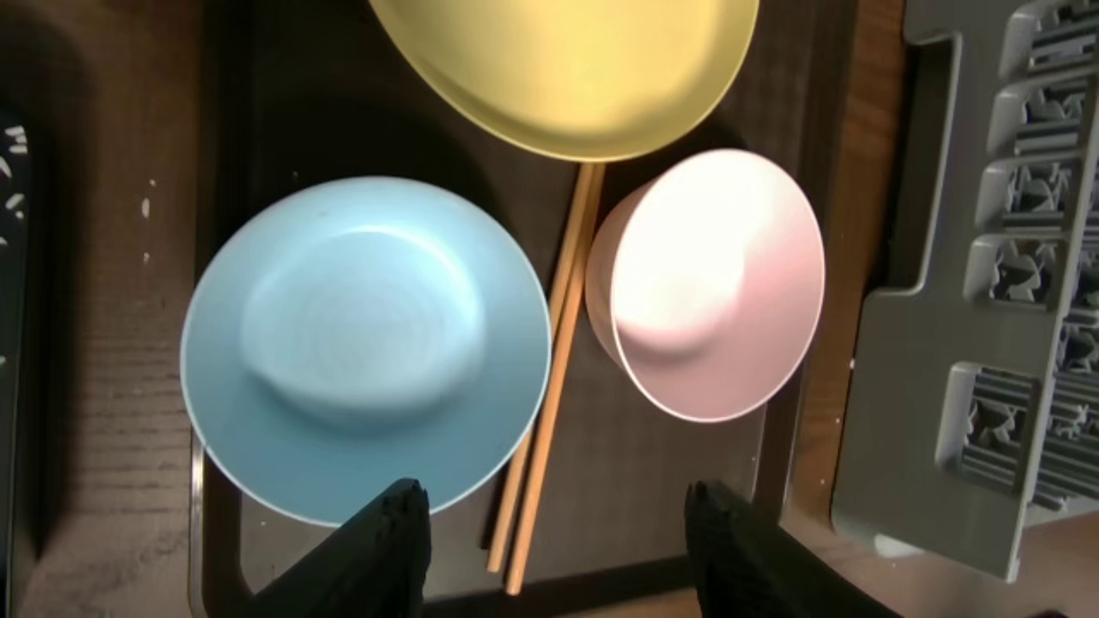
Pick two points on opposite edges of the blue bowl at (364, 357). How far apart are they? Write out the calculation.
True span ≈ 12.0 cm
Opposite edges: (182, 372), (548, 325)
Span in pixels = sqrt((548 - 182)^2 + (372 - 325)^2) = 369 px
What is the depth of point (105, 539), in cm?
20.3
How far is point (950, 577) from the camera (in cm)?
44.7
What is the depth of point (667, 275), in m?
0.284
